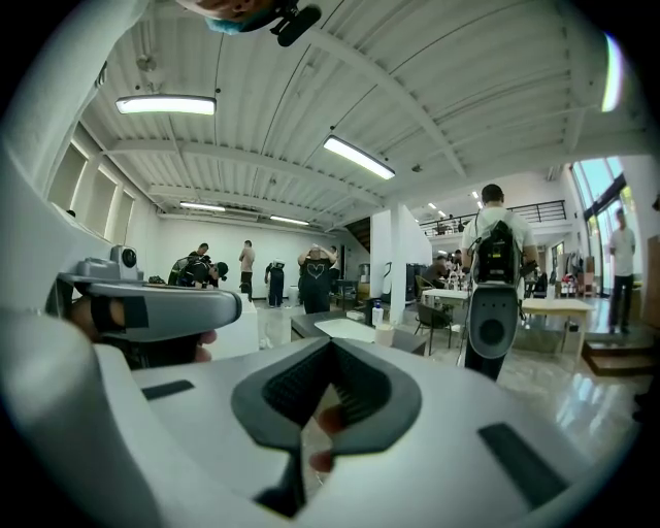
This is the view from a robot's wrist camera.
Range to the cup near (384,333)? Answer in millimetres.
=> 587 mm.
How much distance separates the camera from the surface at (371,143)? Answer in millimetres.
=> 1586 mm.
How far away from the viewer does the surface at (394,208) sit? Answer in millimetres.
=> 2736 mm.
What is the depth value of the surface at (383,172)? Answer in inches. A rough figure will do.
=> 68 in.
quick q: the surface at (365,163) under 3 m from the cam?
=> Yes.
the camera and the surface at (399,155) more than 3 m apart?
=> No.
